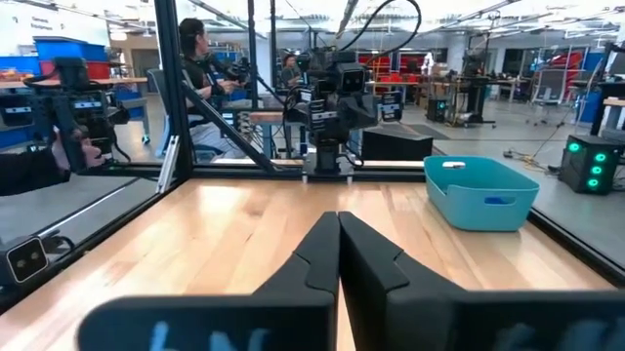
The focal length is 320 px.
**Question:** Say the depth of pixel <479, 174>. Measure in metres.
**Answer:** 0.668 m

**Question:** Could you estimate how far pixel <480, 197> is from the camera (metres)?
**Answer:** 0.500 m

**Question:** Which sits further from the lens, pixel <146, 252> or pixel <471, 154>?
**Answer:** pixel <471, 154>

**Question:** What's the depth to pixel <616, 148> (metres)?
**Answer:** 2.606 m

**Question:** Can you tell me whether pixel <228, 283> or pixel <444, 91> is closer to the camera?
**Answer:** pixel <228, 283>

